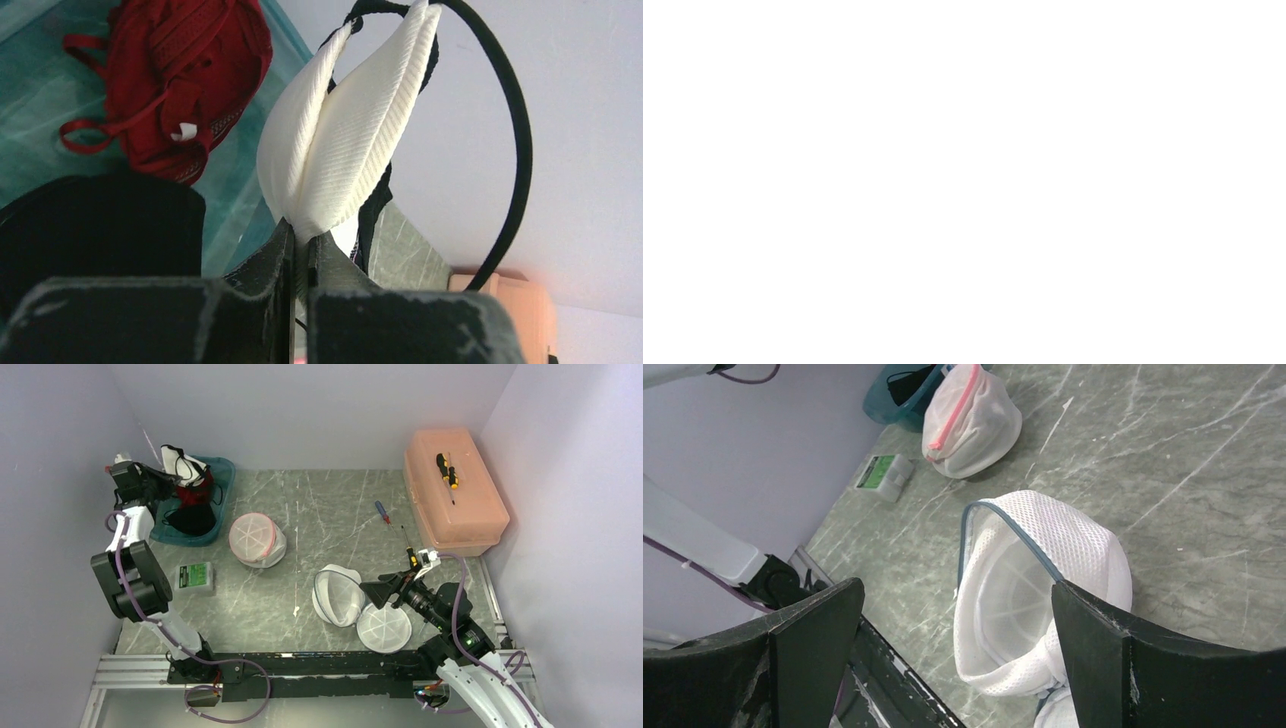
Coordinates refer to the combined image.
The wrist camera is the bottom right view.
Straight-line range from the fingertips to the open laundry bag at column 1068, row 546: 13cm.
